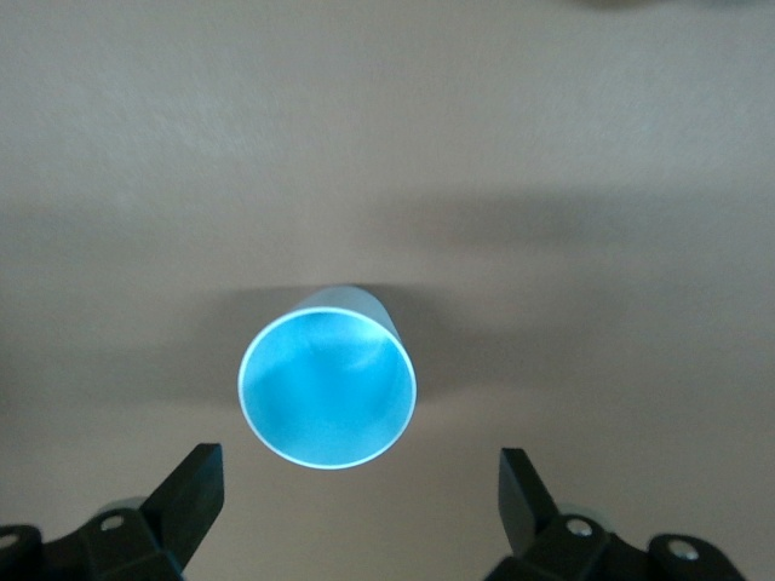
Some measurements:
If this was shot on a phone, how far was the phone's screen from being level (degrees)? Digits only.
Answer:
15
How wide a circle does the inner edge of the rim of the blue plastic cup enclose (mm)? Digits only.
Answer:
74
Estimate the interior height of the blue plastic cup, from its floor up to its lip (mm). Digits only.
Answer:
76
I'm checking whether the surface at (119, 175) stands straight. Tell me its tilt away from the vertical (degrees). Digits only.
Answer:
90
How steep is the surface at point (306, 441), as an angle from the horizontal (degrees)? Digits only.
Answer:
81
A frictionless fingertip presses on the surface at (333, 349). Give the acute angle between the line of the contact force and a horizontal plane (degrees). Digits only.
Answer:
84
